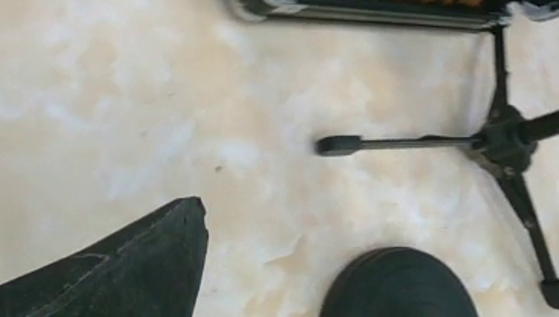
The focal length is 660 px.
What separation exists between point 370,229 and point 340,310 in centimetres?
5.4

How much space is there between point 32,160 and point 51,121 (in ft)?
0.057

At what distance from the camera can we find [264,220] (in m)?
0.312

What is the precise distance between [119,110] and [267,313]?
10.9cm

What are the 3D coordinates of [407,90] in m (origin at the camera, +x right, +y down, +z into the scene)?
(0.078, -0.041, 0.393)

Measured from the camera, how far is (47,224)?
259mm

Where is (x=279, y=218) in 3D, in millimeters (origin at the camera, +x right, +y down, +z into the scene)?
(1, 28, 318)

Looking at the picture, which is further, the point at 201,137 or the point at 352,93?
the point at 352,93

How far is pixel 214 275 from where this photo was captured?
29.2 centimetres

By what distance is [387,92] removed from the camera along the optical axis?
0.383m

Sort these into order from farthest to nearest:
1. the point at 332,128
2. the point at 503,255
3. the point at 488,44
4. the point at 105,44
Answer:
the point at 488,44, the point at 503,255, the point at 332,128, the point at 105,44

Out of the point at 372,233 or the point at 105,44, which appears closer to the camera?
the point at 105,44

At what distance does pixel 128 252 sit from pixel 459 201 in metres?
0.310

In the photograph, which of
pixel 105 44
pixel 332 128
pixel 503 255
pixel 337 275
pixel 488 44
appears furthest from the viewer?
pixel 488 44

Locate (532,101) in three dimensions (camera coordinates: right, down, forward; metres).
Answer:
(0.191, -0.043, 0.473)

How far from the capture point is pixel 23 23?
10.74 inches

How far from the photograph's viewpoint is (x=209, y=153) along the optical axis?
0.305 meters

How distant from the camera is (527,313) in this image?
1.340 ft

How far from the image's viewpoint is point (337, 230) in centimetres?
33.6

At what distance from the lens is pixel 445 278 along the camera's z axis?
0.354 metres

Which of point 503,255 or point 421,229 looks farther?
point 503,255

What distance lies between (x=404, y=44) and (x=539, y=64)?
156 millimetres

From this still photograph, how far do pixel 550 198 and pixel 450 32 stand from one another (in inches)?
5.59
